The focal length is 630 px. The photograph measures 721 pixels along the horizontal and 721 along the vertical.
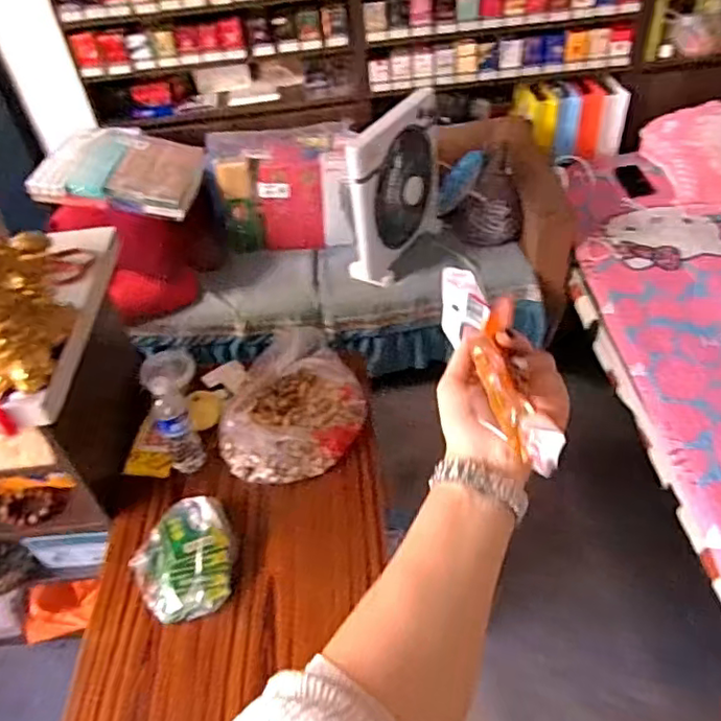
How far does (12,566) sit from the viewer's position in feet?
4.06

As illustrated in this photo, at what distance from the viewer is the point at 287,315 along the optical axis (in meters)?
1.64

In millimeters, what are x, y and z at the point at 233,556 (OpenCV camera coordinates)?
(-212, 327, 1056)

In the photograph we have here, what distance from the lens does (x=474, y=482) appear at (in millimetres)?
388

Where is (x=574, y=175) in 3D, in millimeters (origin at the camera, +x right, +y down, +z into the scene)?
(568, -493, 1683)

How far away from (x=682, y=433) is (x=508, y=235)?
0.68 m

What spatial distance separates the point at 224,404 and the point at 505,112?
50.35 inches

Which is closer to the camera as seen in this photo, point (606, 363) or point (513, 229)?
point (606, 363)

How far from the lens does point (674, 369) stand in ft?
4.29

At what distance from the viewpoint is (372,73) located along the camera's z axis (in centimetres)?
176.1

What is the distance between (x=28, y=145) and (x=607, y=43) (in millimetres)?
1794

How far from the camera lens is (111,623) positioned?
990 millimetres

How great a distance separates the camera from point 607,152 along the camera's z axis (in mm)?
1817

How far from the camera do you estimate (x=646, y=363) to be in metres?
1.34

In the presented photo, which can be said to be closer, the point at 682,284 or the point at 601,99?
the point at 682,284

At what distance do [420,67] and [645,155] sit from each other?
66.3 cm

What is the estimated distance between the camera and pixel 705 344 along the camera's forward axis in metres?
1.32

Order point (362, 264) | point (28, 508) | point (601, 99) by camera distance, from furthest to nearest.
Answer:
point (601, 99) → point (362, 264) → point (28, 508)

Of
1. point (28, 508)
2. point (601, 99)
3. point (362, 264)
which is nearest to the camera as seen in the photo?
point (28, 508)

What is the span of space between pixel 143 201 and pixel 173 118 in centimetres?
38.0

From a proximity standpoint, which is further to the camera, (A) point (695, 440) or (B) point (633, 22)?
(B) point (633, 22)

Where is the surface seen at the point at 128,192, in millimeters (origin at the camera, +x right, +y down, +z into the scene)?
(-557, -402, 1517)

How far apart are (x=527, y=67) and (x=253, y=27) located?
749 millimetres
